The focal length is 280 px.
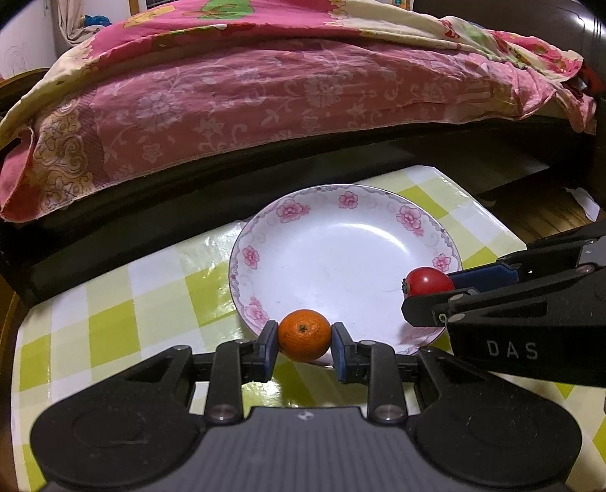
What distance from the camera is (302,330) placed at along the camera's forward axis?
5.83 inches

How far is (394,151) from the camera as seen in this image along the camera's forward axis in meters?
0.320

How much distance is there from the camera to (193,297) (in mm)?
230

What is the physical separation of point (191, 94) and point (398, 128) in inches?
9.66

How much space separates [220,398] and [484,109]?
1.666 ft

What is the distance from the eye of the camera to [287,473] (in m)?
0.039

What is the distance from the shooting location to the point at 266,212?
253 mm

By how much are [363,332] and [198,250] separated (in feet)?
0.566

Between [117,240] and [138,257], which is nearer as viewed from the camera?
[117,240]

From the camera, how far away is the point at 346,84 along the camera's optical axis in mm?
255

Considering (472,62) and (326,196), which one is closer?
(326,196)

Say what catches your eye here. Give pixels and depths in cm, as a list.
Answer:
- checked table [114,326]: 20.8 cm
- orange [304,334]: 14.7 cm
- plate [341,212]: 27.3 cm

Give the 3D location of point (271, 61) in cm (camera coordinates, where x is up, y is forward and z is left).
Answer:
(19.9, 22.6, 3.3)

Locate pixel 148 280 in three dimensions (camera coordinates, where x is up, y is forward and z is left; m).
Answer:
(-0.018, 0.240, 0.150)

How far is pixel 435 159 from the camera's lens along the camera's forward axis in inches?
13.96

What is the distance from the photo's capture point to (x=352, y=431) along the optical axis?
50mm

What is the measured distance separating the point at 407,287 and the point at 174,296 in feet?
0.627
